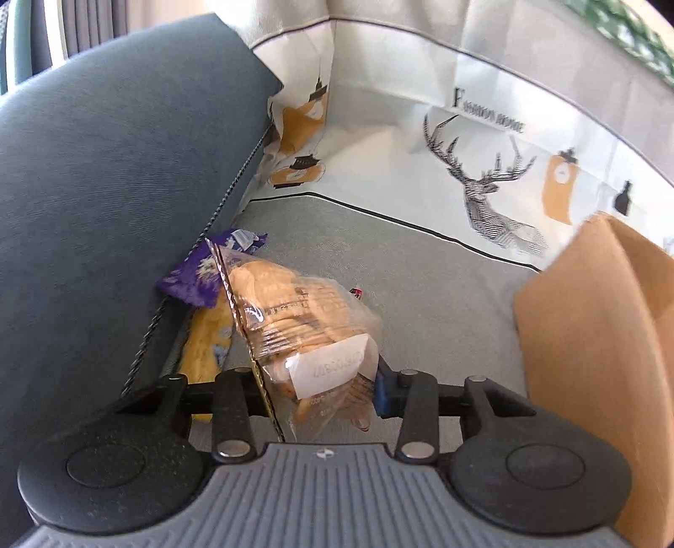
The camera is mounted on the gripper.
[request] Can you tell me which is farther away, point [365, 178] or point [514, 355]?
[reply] point [365, 178]
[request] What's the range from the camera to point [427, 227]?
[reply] 12.3 in
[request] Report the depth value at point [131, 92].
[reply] 4.9 in
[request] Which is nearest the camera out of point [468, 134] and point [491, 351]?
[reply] point [491, 351]
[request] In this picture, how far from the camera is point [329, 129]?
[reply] 14.7 in
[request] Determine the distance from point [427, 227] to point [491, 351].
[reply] 5.6 in
